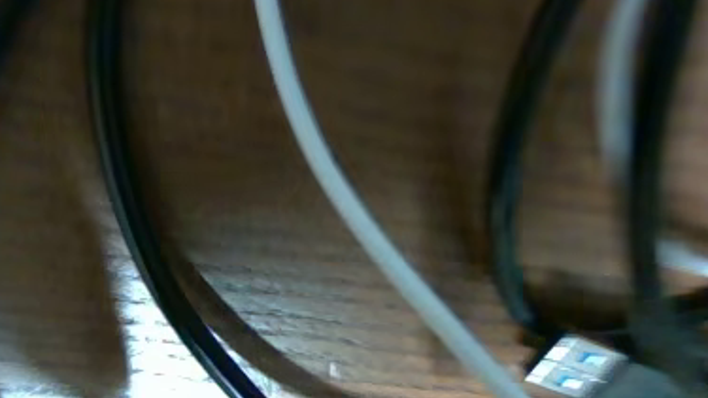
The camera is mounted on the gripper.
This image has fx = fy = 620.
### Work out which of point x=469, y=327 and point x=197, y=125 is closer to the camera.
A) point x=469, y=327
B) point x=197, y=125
B

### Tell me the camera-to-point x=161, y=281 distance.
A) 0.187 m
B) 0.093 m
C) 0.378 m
B

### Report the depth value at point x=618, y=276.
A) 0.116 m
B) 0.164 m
A

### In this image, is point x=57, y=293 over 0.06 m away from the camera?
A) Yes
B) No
A

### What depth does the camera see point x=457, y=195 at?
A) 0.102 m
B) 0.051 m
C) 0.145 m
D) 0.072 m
A

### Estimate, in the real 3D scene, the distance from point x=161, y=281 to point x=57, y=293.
0.016 m.

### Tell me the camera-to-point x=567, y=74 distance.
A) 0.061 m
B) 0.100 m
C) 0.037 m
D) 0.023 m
B

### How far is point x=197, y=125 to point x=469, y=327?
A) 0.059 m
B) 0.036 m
A

